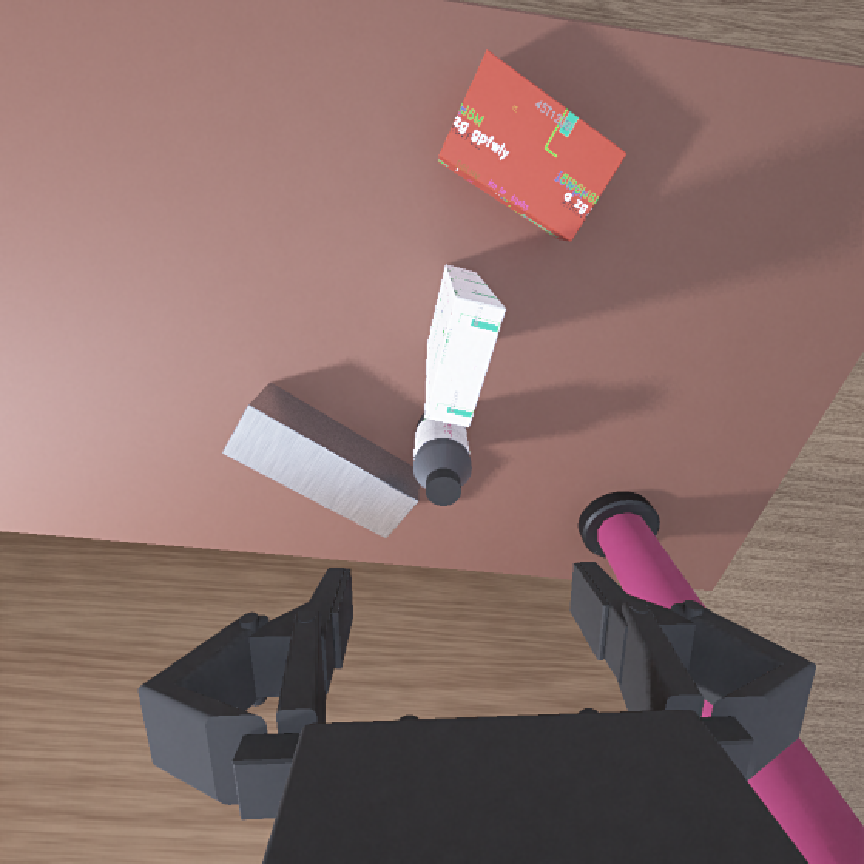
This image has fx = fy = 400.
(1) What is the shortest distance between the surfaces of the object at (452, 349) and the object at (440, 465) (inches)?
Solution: ~2.5 in
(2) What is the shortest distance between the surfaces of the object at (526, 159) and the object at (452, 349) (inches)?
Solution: ~2.2 in
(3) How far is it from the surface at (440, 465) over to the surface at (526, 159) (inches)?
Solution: ~9.4 in
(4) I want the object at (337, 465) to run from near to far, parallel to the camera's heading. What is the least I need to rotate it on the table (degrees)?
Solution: ~54°
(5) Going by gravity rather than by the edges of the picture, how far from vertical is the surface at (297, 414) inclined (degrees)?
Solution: ~0°
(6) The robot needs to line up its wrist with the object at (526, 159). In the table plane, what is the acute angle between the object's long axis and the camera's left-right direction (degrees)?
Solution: ~28°
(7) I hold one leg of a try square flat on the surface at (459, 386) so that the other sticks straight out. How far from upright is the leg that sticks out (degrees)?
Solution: ~0°
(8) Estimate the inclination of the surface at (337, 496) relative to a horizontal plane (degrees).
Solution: ~0°
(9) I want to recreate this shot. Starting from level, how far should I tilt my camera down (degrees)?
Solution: ~62°
